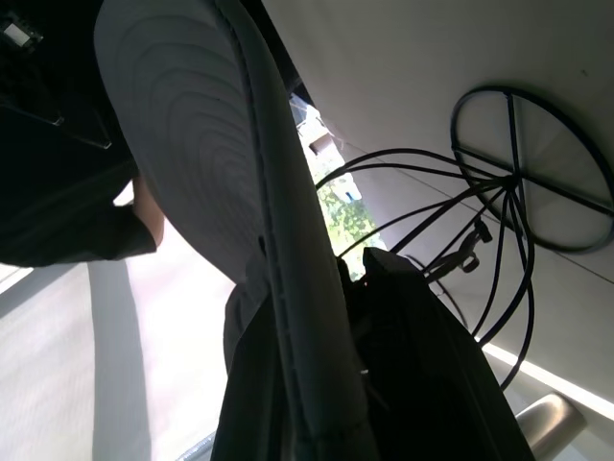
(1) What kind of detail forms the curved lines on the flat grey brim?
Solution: Stitching
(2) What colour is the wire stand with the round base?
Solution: Black
(3) Looking at this photo, what's the depth of the hat stand at <508, 182>? (Unit: metres)
Solution: 0.254
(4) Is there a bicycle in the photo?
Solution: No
(5) How far away does the spot at pixel <577, 272> sit from the point where this was shot? (Unit: metres)
Solution: 0.261
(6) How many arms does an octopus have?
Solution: An octopus has eight arms.
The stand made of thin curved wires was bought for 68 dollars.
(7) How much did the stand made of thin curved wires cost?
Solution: 68 dollars
